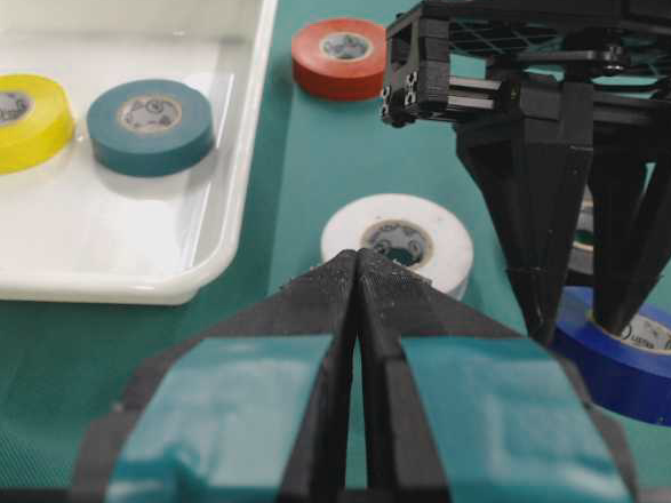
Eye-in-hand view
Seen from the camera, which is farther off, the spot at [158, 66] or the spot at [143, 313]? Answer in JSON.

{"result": "spot at [158, 66]"}

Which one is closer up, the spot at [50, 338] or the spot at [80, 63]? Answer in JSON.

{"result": "spot at [50, 338]"}

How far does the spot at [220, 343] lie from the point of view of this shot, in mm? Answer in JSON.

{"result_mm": 74}

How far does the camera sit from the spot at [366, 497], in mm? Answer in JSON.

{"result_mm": 61}

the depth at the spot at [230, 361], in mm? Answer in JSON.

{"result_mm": 70}

